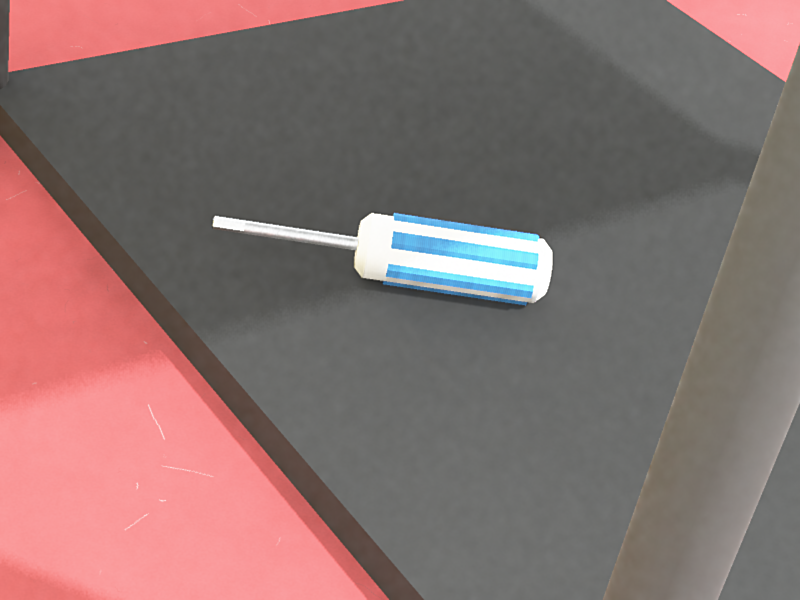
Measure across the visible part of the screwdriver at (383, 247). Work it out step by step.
Actual size ≈ 10.8 cm
Endpoints: (213, 222), (550, 272)
Apparent size = √((550 − 213)² + (272 − 222)²) = 341 px
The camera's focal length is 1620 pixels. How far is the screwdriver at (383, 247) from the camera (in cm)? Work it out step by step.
Depth = focal length × actual size / apparent size = 1620 × 10.8 / 341 = 51.3 cm
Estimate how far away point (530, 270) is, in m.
0.51
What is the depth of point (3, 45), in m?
0.56
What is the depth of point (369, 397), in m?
0.47
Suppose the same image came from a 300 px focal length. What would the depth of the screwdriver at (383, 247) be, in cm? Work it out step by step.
Depth = focal length × actual size / apparent size = 300 × 10.8 / 341 = 9.5 cm
